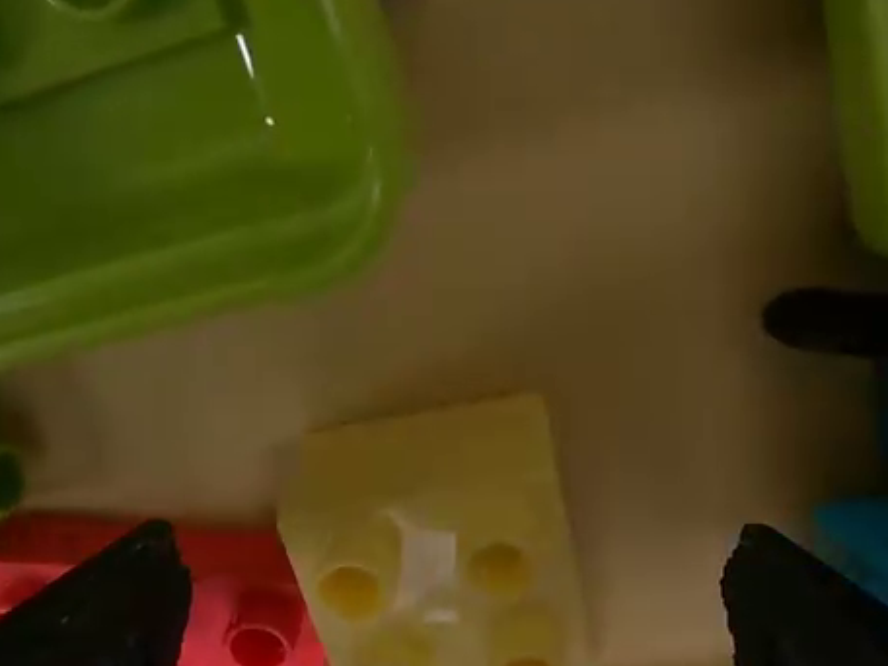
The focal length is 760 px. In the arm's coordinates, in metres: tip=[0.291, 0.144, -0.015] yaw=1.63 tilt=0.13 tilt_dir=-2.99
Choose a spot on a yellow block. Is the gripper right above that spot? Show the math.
Yellow block: pixel (452, 569)
Going straight down, the gripper lands at: (452, 567)
Offset right in the picture ~ 0.000 m
Offset up in the picture ~ 0.003 m
Picture right, in the arm's axes = (cos(yaw), sin(yaw)) = (cos(1.63), sin(1.63)) = (-0.059, 0.998)
Picture up, in the arm's axes = (-sin(yaw), cos(yaw)) = (-0.998, -0.059)
Move = offset right * picture right + offset up * picture up = 0.000 * (-0.059, 0.998) + 0.003 * (-0.998, -0.059) = (-0.003, 0.000) m
Goal = tip + move = (0.291, 0.144) + (-0.003, 0.000) = (0.288, 0.144) m
Length of the move = sqrt((-0.003)**2 + 0.000**2) = 0.003 m
Lined up (within 0.02 m)? 0.003 < 0.02, so yes
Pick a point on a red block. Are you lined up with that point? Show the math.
Red block: pixel (228, 616)
Going straight down, the gripper lands at: (452, 567)
Offset right in the picture ~ -0.030 m
Offset up in the picture ~ -0.009 m
Picture right, in the arm's axes = (cos(yaw), sin(yaw)) = (cos(1.63), sin(1.63)) = (-0.059, 0.998)
Picture up, in the arm's axes = (-sin(yaw), cos(yaw)) = (-0.998, -0.059)
Move = offset right * picture right + offset up * picture up = -0.030 * (-0.059, 0.998) + (-0.009) * (-0.998, -0.059) = (0.011, -0.029) m
Goal = tip + move = (0.291, 0.144) + (0.011, -0.029) = (0.302, 0.115) m
Length of the move = sqrt(0.011**2 + (-0.029)**2) = 0.031 m
Lined up (within 0.02 m)? 0.031 >= 0.02, so no
